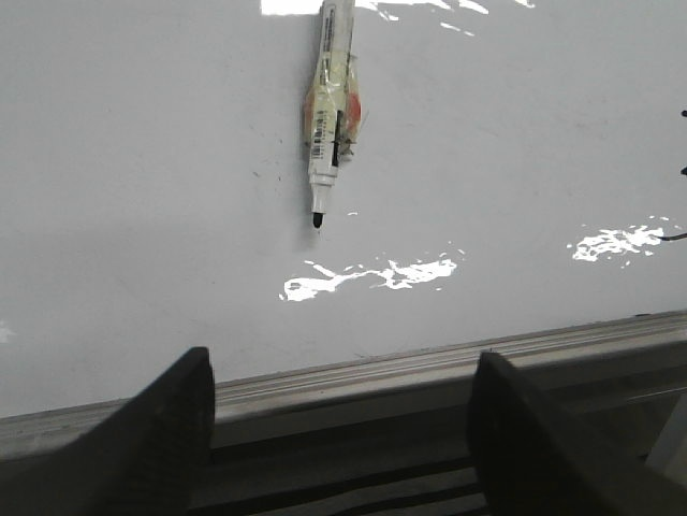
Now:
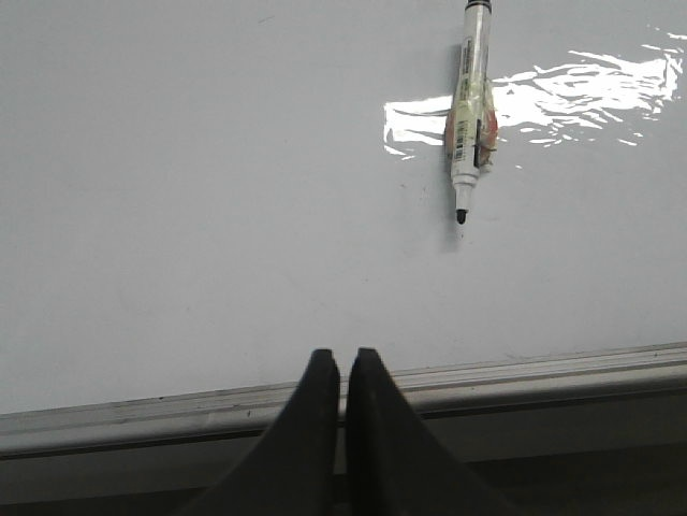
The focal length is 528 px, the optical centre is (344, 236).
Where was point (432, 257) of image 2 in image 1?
[286, 256]
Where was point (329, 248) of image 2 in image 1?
[170, 247]
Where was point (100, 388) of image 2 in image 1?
out of view
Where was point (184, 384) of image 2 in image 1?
[1, 406]
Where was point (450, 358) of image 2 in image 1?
[301, 362]
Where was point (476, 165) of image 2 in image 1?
[334, 163]
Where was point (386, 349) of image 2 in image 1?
[235, 357]
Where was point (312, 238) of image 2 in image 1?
[150, 234]
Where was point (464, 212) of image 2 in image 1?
[320, 215]
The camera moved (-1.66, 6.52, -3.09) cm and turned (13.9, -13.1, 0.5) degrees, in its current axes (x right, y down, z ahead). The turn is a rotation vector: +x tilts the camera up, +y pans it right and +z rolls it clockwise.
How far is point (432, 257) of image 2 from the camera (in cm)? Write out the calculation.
Same point in image 1: (286, 256)
Lens distortion: small
Corrected for the turn = (286, 256) rotated by (-13.9, 13.1, -0.5) degrees = (409, 389)
Disparity in y = 389 - 257 = 132 px
Pixels from centre = 389 - 236 = 153 px
Depth = (focal length * move down - pixels from centre * move ahead) / disparity = (528 * 6.52 - 153 * (-3.09)) / 132 = (3442.56 - (-472.77)) / 132 = 3915.33 / 132 = 29.7 cm
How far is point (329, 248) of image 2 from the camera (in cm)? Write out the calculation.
Same point in image 1: (170, 247)
Lens distortion: small
Corrected for the turn = (170, 247) rotated by (-13.9, 13.1, -0.5) degrees = (294, 376)
Disparity in y = 376 - 248 = 128 px
Pixels from centre = 376 - 236 = 140 px
Depth = (focal length * move down - pixels from centre * move ahead) / disparity = (528 * 6.52 - 140 * (-3.09)) / 128 = (3442.56 - (-432.6)) / 128 = 3875.16 / 128 = 30.3 cm
